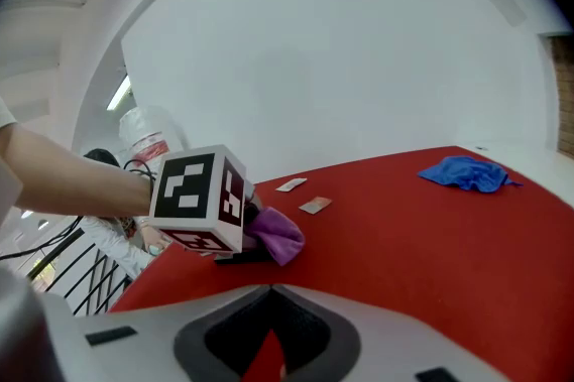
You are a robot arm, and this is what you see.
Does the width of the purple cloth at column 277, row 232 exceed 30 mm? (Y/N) Y
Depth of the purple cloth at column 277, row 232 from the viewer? 25.1 cm
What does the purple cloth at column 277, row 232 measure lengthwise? 9.0 cm
